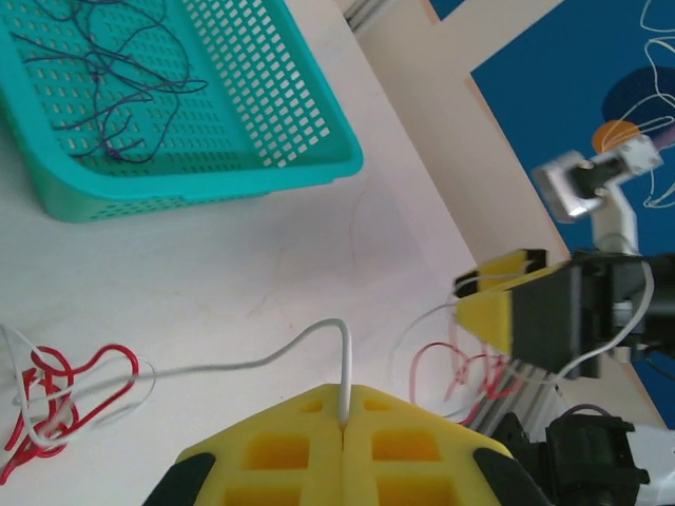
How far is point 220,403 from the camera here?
0.977 ft

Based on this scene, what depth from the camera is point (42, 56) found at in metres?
0.306

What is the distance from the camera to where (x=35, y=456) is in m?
0.216

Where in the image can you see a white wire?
[344, 369]

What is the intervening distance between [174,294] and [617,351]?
0.948 ft

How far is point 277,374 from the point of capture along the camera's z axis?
1.121 ft

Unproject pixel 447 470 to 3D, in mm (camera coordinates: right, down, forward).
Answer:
(16, 32, 60)

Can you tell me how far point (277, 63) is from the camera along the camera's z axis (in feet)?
1.299

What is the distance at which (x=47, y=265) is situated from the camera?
0.844ft

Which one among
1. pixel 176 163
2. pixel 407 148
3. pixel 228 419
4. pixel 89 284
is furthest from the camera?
pixel 407 148

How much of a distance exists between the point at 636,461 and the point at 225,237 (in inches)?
17.12

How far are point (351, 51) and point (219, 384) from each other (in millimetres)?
626

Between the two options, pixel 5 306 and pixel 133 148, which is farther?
pixel 133 148

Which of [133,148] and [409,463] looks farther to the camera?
[133,148]

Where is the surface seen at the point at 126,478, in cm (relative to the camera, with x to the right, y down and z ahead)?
(-12.4, 13.2, 23.9)

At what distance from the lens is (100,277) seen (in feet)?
0.905

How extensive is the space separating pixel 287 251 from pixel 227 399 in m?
0.155

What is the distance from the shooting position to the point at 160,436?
261 millimetres
